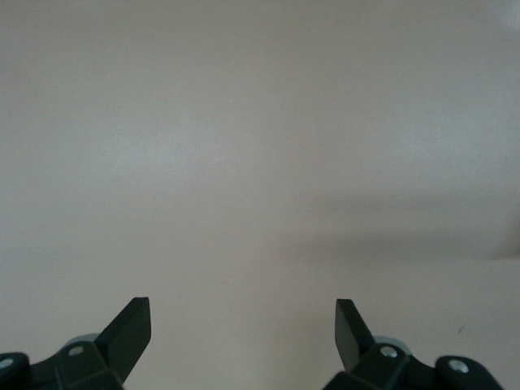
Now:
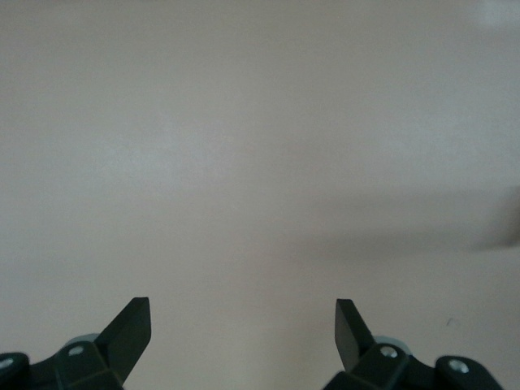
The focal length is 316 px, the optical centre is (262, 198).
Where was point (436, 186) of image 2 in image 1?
[454, 191]
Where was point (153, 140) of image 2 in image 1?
[168, 133]
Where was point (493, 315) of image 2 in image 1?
[506, 324]
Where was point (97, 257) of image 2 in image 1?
[108, 248]
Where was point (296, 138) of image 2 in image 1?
[314, 136]
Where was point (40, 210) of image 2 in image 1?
[52, 198]
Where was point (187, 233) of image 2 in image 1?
[199, 228]
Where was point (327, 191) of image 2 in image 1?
[343, 191]
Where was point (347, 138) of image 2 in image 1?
[365, 138]
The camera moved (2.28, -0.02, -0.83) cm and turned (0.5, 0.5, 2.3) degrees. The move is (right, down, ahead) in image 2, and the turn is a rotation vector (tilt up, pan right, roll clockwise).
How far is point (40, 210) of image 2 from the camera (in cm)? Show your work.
In image 1: (52, 198)
Lens distortion: small
Corrected for the turn = (52, 198) rotated by (-0.5, -0.5, -2.3) degrees = (48, 209)
Shift in x = 48 - 40 = 8 px, too small to triangulate
Depth by eye ≈ 61.8 cm
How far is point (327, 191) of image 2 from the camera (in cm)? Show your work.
In image 1: (343, 191)
Lens distortion: small
Corrected for the turn = (343, 191) rotated by (-0.5, -0.5, -2.3) degrees = (340, 191)
Shift in x = 340 - 327 = 13 px
Pixels from centre = 340 - 262 = 78 px
Depth = (focal length · move right - pixels from centre · move ahead) / shift = (316 · 2.28 - 78 · (-0.83)) / 13 = (720.48 - (-64.74)) / 13 = 785.22 / 13 = 60.4 cm
